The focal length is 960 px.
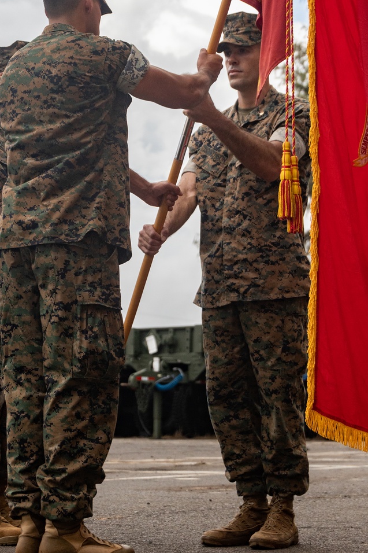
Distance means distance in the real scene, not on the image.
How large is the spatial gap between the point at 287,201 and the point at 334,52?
2.03 feet

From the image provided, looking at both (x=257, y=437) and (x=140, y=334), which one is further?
(x=140, y=334)

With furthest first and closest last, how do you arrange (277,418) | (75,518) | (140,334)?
(140,334)
(277,418)
(75,518)

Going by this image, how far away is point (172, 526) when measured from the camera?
474 cm

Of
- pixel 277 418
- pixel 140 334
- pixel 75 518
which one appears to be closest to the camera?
pixel 75 518

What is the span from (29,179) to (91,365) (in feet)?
2.40

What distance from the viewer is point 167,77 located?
3546 mm

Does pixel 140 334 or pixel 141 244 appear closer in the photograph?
pixel 141 244

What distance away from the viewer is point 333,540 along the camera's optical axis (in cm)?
426

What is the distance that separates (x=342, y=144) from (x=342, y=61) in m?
0.35

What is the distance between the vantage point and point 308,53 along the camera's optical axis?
388 cm

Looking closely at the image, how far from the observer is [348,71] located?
3.80m

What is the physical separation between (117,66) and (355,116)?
0.96m

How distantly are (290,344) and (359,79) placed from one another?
1.18 m

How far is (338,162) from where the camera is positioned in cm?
372

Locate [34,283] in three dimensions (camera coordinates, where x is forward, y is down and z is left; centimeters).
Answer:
(352, 3, 55)

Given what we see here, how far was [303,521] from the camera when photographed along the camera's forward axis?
500 centimetres

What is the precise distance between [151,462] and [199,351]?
6.57 meters

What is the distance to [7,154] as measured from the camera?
3590 mm

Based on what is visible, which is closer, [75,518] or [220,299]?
[75,518]

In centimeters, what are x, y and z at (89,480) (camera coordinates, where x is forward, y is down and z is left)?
(342, 72, 33)

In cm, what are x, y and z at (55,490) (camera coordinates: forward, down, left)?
(333, 73, 44)

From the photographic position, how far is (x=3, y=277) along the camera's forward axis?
3552 mm
